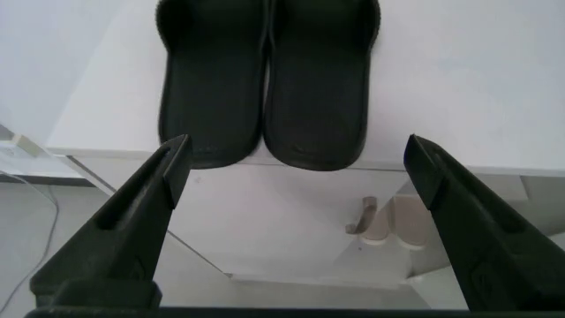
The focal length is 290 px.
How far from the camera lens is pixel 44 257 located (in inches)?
33.25

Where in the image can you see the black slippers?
(305,93)

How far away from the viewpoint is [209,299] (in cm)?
77.5
